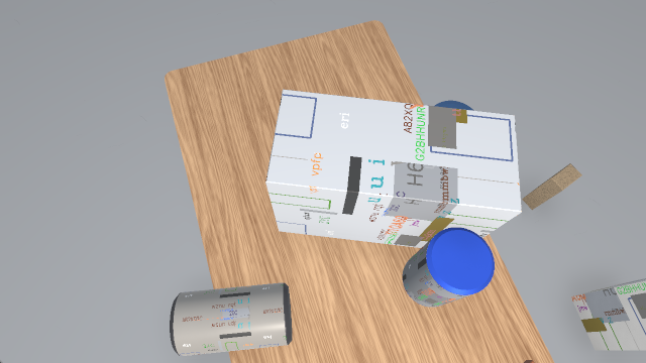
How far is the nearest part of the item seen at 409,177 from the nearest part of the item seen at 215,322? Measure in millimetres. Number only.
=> 68
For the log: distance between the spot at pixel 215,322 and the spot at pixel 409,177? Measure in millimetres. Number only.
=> 243
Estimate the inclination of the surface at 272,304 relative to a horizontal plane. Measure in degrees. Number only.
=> 14
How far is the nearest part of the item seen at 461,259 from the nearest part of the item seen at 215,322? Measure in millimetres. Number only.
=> 137
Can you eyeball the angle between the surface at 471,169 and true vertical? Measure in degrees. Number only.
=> 90
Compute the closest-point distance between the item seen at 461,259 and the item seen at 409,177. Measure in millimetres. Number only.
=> 5
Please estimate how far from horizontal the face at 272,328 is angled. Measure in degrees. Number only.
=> 29
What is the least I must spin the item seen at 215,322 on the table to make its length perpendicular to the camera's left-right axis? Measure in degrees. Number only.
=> 81
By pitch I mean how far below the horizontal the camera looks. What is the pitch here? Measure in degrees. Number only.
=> 67
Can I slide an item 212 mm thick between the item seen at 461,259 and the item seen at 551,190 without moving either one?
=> no
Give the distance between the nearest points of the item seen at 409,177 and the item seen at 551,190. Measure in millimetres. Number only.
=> 84
